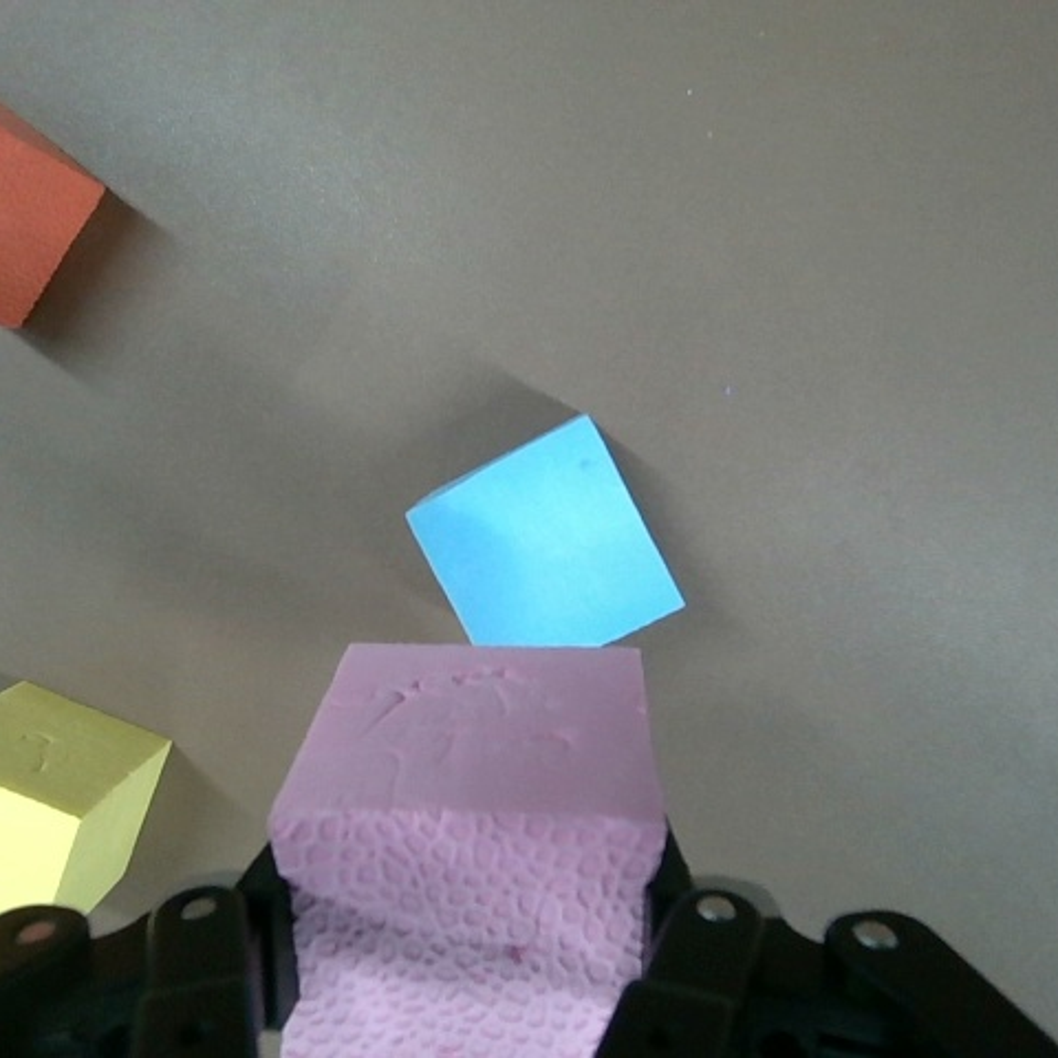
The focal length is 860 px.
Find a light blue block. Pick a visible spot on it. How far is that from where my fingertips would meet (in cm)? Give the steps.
Where the fingertips would meet: at (480, 861), depth ≈ 16.4 cm
Light blue block: at (538, 549), depth ≈ 24.2 cm
Ahead = object depth - fingertip depth = 24.2 - 16.4 = 7.8 cm
Right of the fingertips ≈ 1.2 cm
Down from the fingertips ≈ -5.9 cm
Straight-line distance = √(ahead² + right² + down²) = √(7.8² + 1.2² + (-5.9)²) = 9.9 cm
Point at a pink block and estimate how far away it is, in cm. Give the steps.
Pixel: (466, 825)
Edge pixels: (274, 851), (660, 851)
Span in pixels = 660 - 274 = 386 px
Actual span ≈ 5.8 cm
Depth = focal length · actual span / span in pixels = 860 · 5.8 / 386 = 12.9 cm
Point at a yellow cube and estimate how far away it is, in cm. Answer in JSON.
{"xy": [14, 805], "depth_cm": 25.7}
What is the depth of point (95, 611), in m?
0.311
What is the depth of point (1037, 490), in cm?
29.0
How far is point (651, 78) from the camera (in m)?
0.275
